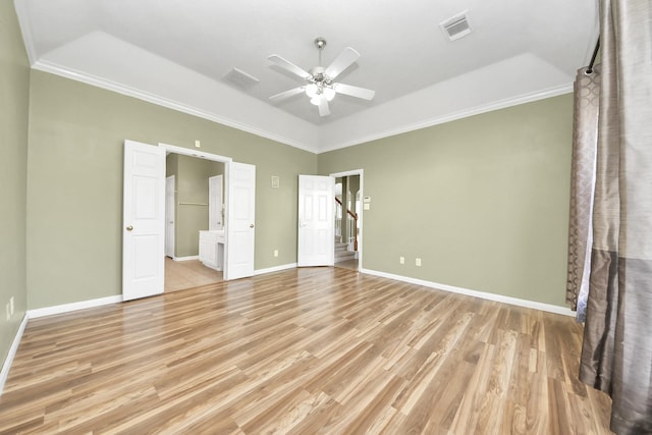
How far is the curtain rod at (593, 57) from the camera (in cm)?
227.7
